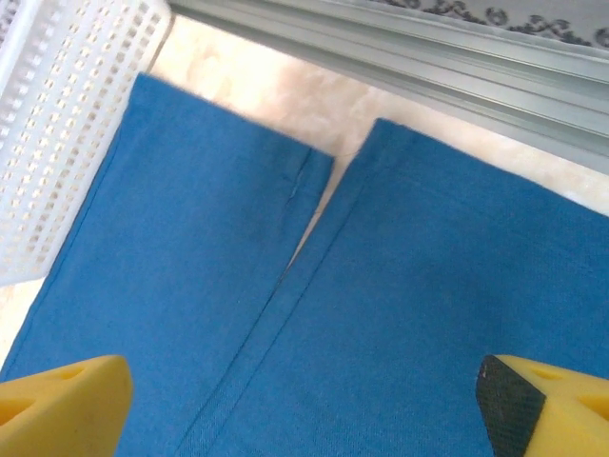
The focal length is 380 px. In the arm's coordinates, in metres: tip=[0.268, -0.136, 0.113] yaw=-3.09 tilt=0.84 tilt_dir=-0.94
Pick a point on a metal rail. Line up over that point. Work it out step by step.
Metal rail: at (427, 57)
Where the gripper would land: (417, 345)
Offset right in the picture ~ 0.016 m
Offset up in the picture ~ 0.153 m
Picture right, in the arm's axes = (cos(yaw), sin(yaw)) = (cos(-3.09), sin(-3.09)) = (-0.999, -0.052)
Picture up, in the arm's axes = (-sin(yaw), cos(yaw)) = (0.052, -0.999)
Move = offset right * picture right + offset up * picture up = 0.016 * (-0.999, -0.052) + 0.153 * (0.052, -0.999) = (-0.008, -0.154) m
Target = tip + move = (0.268, -0.136) + (-0.008, -0.154) = (0.260, -0.290) m
Length of the move = sqrt((-0.008)**2 + (-0.154)**2) = 0.154 m
Lined up to begin with (within 0.02 m)? 0.154 >= 0.02, so no
